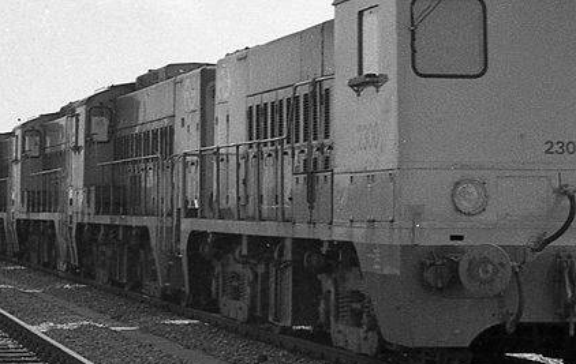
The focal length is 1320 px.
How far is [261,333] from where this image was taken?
14.9 m

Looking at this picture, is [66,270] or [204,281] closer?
[204,281]

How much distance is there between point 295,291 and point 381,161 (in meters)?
3.36

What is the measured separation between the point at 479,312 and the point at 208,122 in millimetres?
8091

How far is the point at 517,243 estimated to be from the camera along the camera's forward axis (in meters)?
11.0

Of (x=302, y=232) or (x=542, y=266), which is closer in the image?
(x=542, y=266)

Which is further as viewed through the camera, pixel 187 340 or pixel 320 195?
pixel 187 340

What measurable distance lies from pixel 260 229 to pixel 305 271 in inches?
29.0

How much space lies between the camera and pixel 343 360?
12.7m

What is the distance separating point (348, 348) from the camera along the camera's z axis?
1276 centimetres

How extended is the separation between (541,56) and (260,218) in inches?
185

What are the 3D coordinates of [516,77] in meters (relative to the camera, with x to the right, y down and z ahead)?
(1.89, -0.88, 11.32)

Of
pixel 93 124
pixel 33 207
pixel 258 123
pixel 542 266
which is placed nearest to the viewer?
pixel 542 266

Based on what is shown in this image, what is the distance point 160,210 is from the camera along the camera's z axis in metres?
19.7

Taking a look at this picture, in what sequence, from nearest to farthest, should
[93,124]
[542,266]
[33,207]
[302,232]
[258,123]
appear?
[542,266] → [302,232] → [258,123] → [93,124] → [33,207]

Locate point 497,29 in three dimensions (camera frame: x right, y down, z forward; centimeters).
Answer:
(174, -128, 1133)

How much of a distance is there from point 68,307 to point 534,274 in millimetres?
10281

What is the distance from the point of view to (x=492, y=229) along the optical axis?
11.0 m

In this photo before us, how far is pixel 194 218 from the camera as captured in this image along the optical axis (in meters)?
17.4

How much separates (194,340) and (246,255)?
1270 mm

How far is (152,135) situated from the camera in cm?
2204

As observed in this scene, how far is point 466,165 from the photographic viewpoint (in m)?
11.1

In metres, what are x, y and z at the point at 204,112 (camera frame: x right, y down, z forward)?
(-1.18, -0.98, 18.61)
